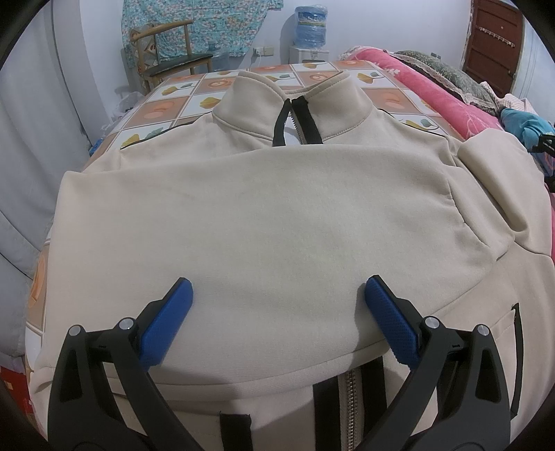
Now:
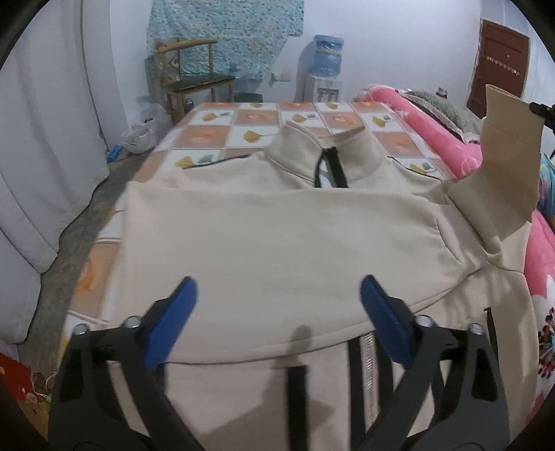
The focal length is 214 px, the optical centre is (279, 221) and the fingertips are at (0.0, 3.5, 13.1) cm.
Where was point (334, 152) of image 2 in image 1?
[303, 103]
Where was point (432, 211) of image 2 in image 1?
[443, 173]
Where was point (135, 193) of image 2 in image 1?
[67, 183]
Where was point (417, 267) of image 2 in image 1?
[430, 253]
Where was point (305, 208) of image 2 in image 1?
[260, 174]
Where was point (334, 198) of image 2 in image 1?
[301, 159]
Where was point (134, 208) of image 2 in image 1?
[64, 201]
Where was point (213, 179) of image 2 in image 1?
[153, 154]
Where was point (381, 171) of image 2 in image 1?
[368, 125]
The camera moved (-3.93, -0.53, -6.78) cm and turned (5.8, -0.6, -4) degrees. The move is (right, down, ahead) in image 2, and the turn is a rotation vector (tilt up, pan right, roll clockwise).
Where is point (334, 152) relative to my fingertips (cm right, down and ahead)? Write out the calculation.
Match in image 1: (303, 103)
Lens distortion: noticeable, but triangulation still works here
Corrected for the turn = (303, 103) rotated by (-5.8, 0.6, 4) degrees = (311, 132)
Shift in x = 311 - 334 = -23 px
Pixels from centre = 311 - 279 = 32 px
Depth = (focal length * move right - pixels from centre * move ahead) / shift = (214 * (-3.93) - 32 * (-6.78)) / (-23) = (-841.02 - (-216.96)) / (-23) = -624.06 / (-23) = 27.1 cm
Right of the camera ~ 7.4 cm
Down from the camera ~ -9.3 cm
Offset = (right, down, depth) - fingertips = (7.4, -9.3, 27.1) - (0.0, 3.5, 13.1) = (7.4, -12.8, 14.0) cm
Between the fingers? no
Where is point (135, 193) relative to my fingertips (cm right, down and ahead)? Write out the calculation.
Match in image 1: (67, 183)
Lens distortion: too large to triangulate
Depth by eye ~ 20.4 cm
Right of the camera ~ -16.6 cm
Down from the camera ~ -3.2 cm
Offset = (right, down, depth) - fingertips = (-16.6, -3.2, 20.4) - (0.0, 3.5, 13.1) = (-16.6, -6.7, 7.3) cm
Between the fingers? no
